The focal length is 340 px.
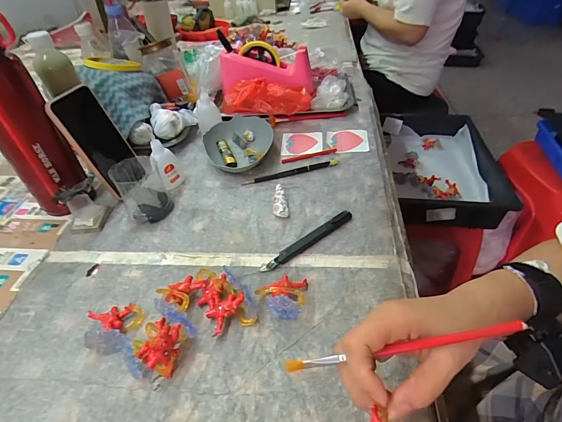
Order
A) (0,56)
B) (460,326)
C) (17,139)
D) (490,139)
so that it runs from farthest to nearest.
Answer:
(490,139) > (17,139) > (0,56) > (460,326)

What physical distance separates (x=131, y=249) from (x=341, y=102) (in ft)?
1.576

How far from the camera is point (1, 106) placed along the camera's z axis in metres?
0.410

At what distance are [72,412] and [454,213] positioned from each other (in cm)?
77.2

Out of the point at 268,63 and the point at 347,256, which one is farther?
the point at 268,63

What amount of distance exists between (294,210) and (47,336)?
32.7 centimetres

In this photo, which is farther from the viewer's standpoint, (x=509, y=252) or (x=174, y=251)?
(x=509, y=252)

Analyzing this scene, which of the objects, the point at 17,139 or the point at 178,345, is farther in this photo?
the point at 17,139

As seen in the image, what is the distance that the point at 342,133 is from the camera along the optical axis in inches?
24.50

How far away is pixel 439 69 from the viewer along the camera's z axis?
1.134 m

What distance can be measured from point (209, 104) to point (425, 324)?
53.7cm

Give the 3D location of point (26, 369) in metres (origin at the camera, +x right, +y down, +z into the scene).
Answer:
(-0.255, 0.159, 0.338)

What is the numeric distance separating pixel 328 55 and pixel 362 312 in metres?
0.607

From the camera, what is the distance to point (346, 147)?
585mm

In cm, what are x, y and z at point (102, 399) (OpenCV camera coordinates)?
(-16.5, 17.4, 31.1)

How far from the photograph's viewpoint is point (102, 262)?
43.7cm

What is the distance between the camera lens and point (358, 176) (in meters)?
0.528

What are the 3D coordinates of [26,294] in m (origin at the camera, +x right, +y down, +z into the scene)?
(-0.305, 0.100, 0.404)

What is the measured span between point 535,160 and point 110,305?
1106 mm

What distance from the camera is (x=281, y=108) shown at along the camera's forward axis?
25.52 inches

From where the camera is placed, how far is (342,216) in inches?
17.82

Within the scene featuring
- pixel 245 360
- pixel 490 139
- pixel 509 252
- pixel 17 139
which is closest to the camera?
pixel 245 360

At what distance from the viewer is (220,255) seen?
431 mm
